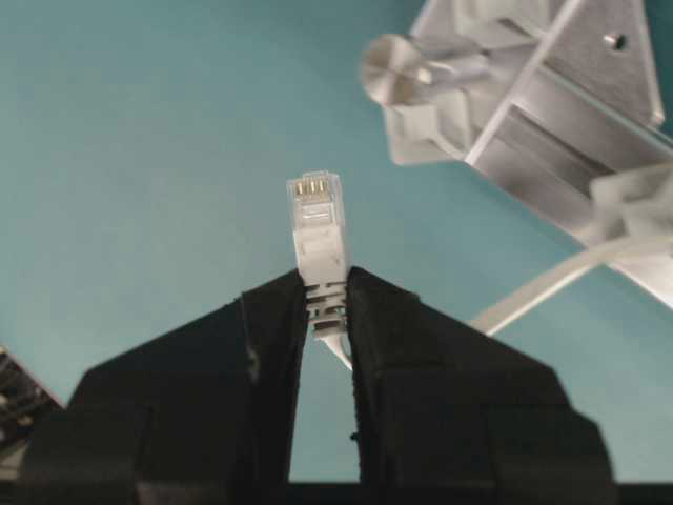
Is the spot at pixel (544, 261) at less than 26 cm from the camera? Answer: yes
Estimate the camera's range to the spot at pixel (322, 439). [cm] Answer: 25.1 cm
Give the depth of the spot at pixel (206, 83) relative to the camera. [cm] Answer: 23.4 cm
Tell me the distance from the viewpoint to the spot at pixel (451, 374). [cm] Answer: 8.6 cm
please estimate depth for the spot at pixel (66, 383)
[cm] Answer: 30.8 cm
